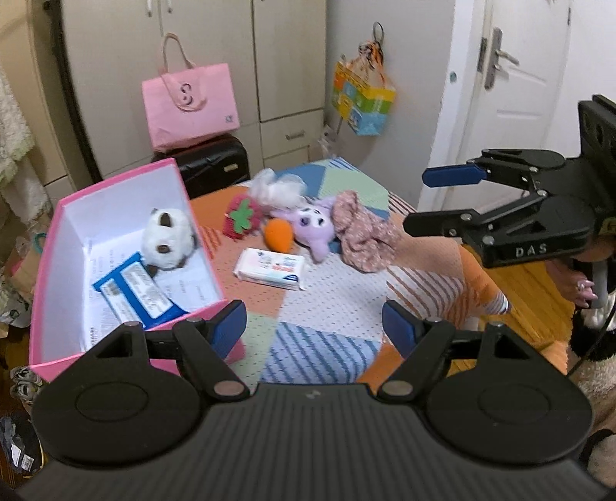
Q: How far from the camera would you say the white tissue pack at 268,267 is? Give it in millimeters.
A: 351
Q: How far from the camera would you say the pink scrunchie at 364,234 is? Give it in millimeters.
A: 365
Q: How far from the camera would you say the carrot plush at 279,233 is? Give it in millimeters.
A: 383
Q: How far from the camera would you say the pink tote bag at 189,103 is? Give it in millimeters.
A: 831
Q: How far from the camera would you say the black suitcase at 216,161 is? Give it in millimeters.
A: 907
